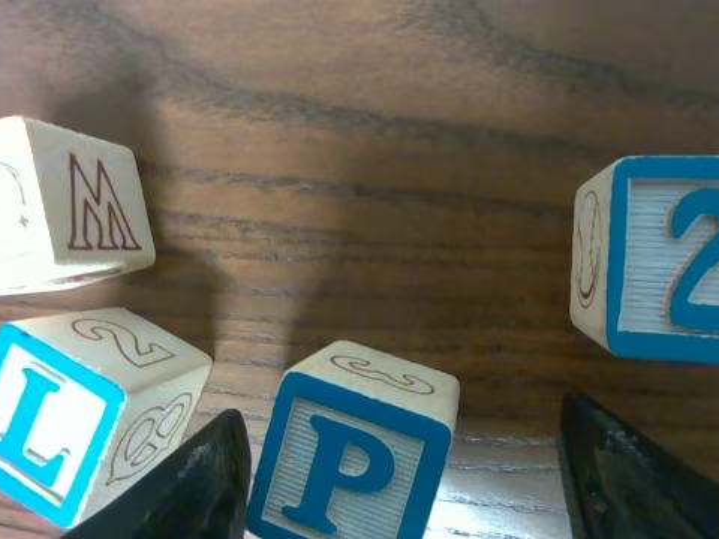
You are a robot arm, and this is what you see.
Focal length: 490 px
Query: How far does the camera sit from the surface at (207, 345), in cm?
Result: I'd say 12.0 centimeters.
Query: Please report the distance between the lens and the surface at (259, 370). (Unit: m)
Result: Looks like 0.116 meters.
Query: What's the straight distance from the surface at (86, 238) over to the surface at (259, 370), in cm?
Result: About 4.6 centimeters.
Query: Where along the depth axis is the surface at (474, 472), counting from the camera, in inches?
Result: Its depth is about 4.1 inches.
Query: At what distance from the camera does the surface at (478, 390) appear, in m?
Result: That's 0.104 meters.
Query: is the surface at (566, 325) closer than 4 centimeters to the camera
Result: No.
